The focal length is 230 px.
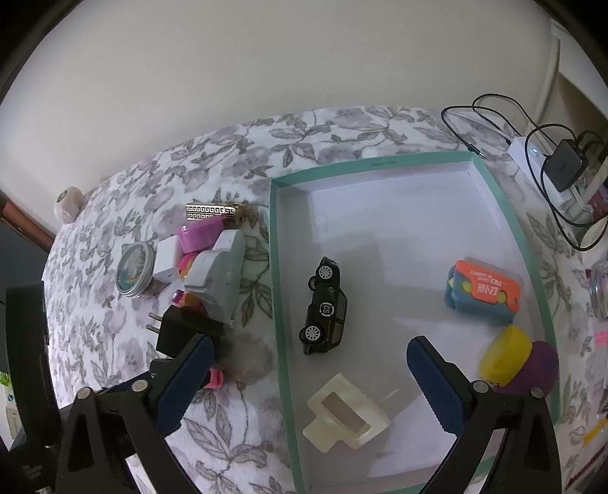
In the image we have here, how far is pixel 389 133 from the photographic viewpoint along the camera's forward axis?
0.853ft

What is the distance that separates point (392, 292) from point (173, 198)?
1.038 ft

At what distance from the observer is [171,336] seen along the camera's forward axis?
156mm

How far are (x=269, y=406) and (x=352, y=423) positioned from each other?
7.2 centimetres

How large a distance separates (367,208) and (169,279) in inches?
8.78

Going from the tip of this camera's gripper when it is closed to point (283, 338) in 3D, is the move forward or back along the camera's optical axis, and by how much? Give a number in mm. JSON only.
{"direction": "forward", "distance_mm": 38}

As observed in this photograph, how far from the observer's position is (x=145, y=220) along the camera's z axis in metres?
0.291

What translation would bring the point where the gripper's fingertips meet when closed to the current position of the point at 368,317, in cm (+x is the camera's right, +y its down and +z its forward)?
(4.7, 0.3, 4.9)

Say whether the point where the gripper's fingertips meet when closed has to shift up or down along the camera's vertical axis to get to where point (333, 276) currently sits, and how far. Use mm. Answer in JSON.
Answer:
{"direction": "up", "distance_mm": 30}

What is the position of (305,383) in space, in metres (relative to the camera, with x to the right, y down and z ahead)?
(-0.002, 0.090, 0.167)

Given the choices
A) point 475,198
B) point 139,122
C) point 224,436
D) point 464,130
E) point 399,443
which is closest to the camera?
point 399,443

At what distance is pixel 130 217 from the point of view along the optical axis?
31.1cm

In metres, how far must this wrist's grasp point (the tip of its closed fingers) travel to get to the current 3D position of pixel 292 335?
0.059

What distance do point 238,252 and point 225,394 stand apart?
0.428ft

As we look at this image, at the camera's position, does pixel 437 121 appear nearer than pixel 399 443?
No

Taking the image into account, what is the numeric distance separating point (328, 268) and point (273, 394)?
112 mm

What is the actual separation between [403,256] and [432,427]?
0.148 metres

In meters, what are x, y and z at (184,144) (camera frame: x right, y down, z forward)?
(-0.238, -0.236, 0.359)

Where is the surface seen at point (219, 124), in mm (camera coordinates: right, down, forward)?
(-169, -276, 365)

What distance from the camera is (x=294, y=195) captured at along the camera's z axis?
0.776ft

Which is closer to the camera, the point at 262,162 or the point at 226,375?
the point at 226,375

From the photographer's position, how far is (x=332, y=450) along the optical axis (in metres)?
0.141

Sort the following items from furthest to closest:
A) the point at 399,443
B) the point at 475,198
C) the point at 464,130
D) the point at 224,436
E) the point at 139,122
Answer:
the point at 139,122 > the point at 464,130 > the point at 475,198 > the point at 224,436 > the point at 399,443

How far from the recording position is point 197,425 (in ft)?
0.549

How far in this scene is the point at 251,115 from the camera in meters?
0.352

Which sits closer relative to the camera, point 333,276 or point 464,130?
point 333,276

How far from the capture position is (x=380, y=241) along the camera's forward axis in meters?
0.201
